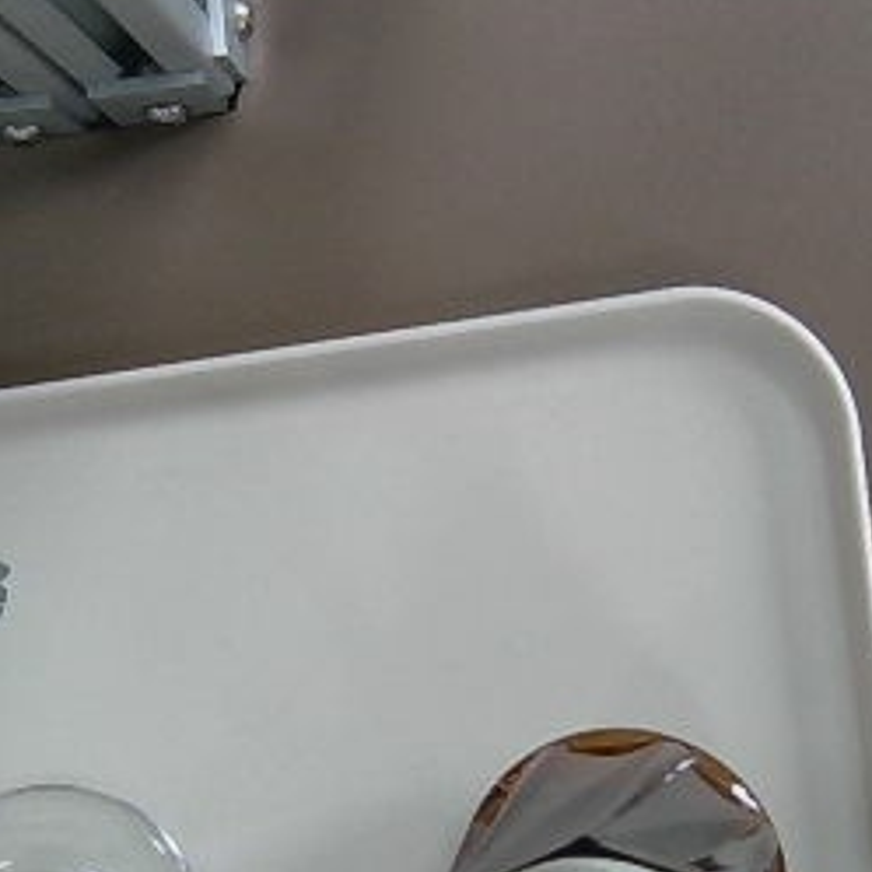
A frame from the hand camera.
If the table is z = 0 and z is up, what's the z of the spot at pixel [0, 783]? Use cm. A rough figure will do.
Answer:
0
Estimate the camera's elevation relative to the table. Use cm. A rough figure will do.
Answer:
36
